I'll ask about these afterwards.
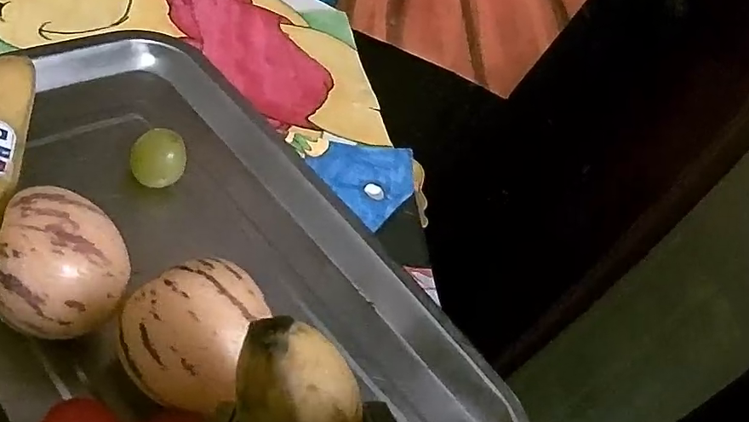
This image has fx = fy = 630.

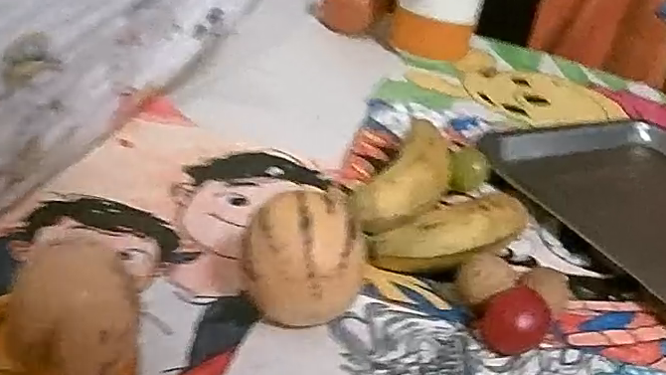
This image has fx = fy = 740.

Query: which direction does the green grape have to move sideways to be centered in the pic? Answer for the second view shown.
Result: left
